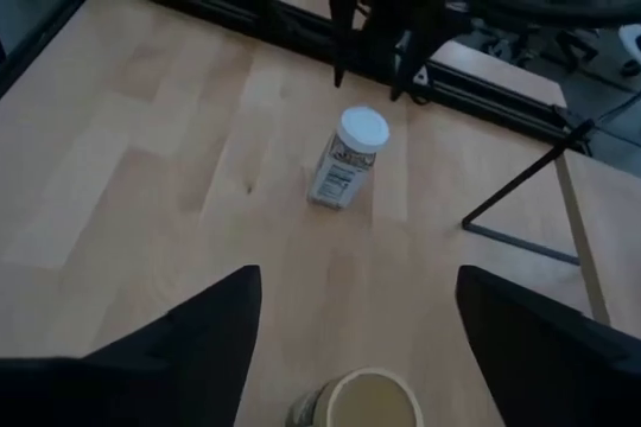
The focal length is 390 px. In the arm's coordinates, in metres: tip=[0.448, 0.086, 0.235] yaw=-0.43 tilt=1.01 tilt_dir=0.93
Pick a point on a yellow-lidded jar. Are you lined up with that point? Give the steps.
Yellow-lidded jar: at (363, 401)
Spot straight below the gripper: (240, 408)
Error right in the image ≈ 0.054 m
Error up in the image ≈ -0.009 m
Image right, in the arm's axes = (cos(yaw), sin(yaw)) = (cos(-0.43), sin(-0.43)) = (0.909, -0.417)
Image up, in the arm's axes = (-sin(yaw), cos(yaw)) = (0.417, 0.909)
Move = error right * image right + error up * image up = 0.054 * (0.909, -0.417) + (-0.009) * (0.417, 0.909) = (0.045, -0.031) m
New position = tip + move = (0.448, 0.086) + (0.045, -0.031) = (0.493, 0.055) m
Length of the move = sqrt(0.045^2 + (-0.031)^2) = 0.055 m
Lined up (within 0.02 m)? 0.055 >= 0.02, so no
